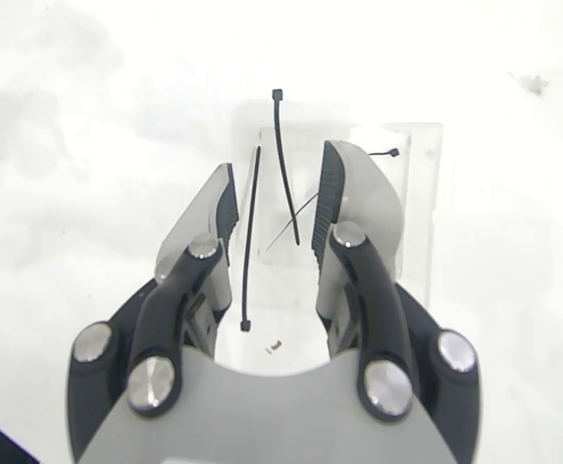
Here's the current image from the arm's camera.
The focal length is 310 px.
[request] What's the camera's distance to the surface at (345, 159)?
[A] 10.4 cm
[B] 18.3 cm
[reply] [A] 10.4 cm
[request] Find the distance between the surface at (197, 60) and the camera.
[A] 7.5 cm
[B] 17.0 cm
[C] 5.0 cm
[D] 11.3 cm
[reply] [B] 17.0 cm
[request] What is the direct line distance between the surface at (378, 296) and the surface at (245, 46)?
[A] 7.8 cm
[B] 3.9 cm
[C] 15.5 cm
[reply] [C] 15.5 cm
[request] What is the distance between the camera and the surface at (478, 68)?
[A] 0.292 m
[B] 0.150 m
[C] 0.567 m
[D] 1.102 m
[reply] [B] 0.150 m
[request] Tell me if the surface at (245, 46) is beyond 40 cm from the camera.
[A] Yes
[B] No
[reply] [B] No
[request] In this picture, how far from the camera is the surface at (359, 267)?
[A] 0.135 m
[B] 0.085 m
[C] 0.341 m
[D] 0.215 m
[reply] [B] 0.085 m
